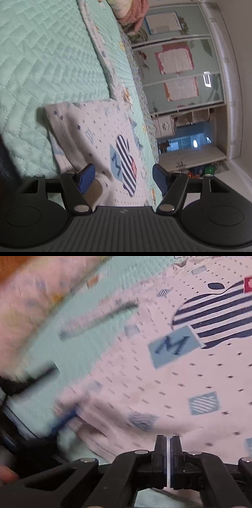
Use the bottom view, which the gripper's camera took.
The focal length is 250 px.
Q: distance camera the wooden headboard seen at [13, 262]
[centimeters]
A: ~138.7 cm
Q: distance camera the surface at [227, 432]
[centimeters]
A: ~18.8 cm
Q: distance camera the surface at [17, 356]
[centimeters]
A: ~92.8 cm
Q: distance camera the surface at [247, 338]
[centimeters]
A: ~23.9 cm
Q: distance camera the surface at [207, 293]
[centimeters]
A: ~35.0 cm
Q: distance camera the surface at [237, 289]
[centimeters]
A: ~31.0 cm
